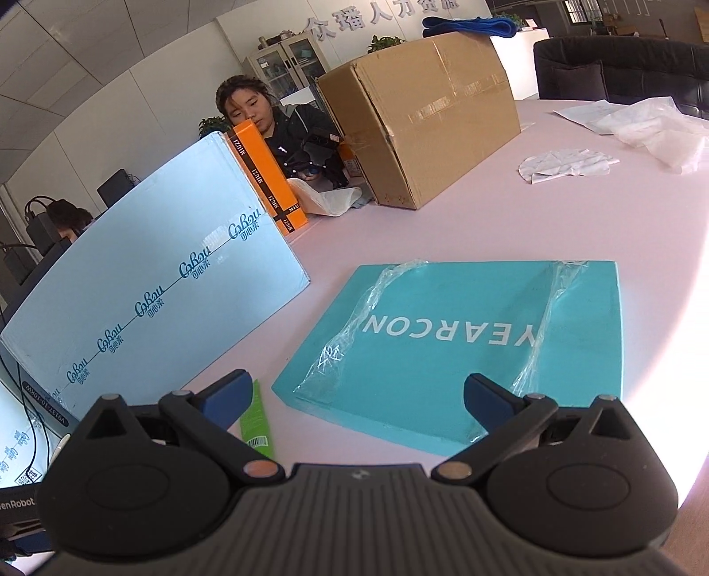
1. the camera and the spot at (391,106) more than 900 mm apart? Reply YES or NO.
NO.
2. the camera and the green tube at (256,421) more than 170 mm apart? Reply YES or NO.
YES.
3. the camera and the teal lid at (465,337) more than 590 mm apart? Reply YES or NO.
NO.
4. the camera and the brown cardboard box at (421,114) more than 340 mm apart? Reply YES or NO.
YES.
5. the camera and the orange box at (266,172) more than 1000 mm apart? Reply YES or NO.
NO.
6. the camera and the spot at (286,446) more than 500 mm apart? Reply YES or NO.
NO.
